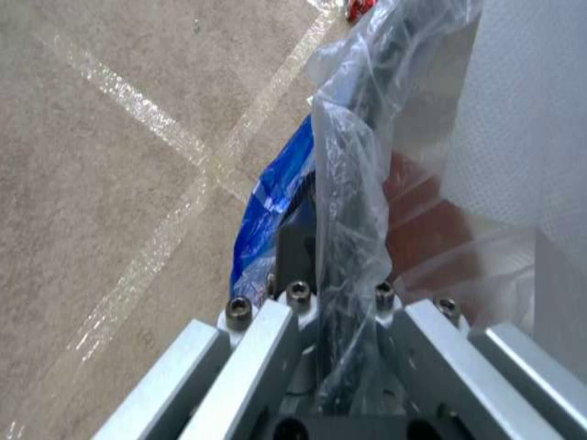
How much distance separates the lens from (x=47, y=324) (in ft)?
1.269

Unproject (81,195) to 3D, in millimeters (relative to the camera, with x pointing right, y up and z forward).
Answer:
(-336, 27, 466)

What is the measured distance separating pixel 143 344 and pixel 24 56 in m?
0.471

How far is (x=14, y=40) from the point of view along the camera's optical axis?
54.7cm

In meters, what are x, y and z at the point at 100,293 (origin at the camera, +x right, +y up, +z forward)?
(-0.274, -0.079, 0.418)

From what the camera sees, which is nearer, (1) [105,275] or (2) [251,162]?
(1) [105,275]

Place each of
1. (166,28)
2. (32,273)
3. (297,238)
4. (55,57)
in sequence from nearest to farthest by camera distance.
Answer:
(297,238) < (32,273) < (55,57) < (166,28)

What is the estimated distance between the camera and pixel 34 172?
18.18 inches

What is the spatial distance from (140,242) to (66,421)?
0.630 ft

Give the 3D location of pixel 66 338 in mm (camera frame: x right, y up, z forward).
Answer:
(-298, -118, 387)

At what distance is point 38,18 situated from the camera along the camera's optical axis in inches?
22.91

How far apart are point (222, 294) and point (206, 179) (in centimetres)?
16.5

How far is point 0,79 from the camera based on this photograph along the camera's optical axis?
1.669 ft

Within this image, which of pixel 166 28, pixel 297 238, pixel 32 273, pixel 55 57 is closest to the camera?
pixel 297 238

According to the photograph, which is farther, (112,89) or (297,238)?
(112,89)

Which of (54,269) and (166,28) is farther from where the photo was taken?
(166,28)

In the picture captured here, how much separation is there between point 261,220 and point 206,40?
0.647 m

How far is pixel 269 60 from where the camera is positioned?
0.703 metres

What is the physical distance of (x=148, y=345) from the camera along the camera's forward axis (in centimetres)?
40.8

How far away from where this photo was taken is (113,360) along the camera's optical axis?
1.280 feet

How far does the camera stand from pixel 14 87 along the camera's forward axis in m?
0.510

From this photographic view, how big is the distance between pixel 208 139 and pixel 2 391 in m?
0.390

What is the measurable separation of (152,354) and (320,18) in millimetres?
746
